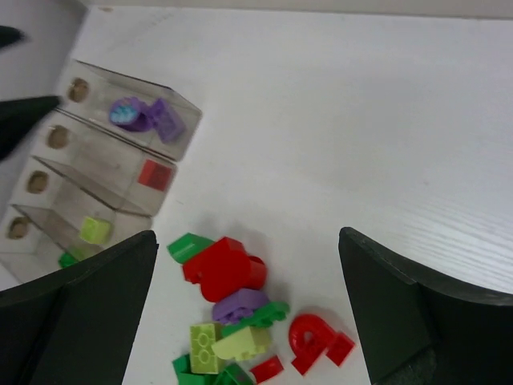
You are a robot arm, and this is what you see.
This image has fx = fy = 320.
Compute the depth of the red curved lego @ (325, 338) in camera coordinates.
1: 58 centimeters
2: 28 centimeters
2
In the real world, how long is the green brick @ (187, 245)?
1: 2 centimeters
2: 6 centimeters
3: 1 centimeter
4: 4 centimeters
4
How about the green brick @ (187, 245), does it exceed 4.2 centimeters across?
1: Yes
2: No
2
Distance of the red block @ (223, 269) from the lens?
1: 20 centimeters
2: 31 centimeters
2
